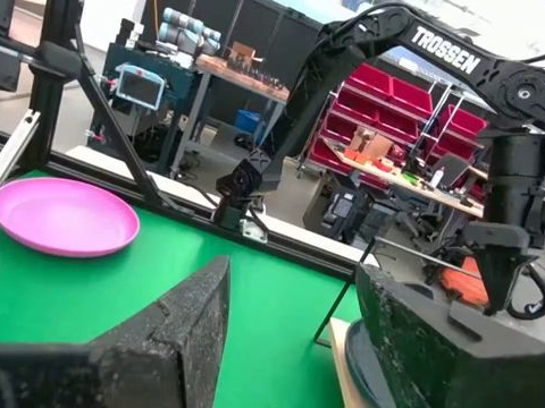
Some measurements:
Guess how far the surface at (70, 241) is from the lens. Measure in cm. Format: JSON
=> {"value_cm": 47.6}
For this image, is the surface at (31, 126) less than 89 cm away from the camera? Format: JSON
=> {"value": true}
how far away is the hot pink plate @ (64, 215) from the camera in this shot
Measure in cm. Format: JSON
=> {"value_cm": 51.9}
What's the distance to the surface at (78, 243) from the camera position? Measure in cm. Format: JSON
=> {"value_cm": 48.0}
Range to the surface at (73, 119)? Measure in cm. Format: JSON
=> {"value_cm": 291.1}
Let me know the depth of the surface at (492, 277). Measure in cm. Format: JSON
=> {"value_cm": 43.6}
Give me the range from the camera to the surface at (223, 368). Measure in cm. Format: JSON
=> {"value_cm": 40.4}
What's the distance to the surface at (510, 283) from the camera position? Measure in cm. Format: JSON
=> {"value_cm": 42.7}
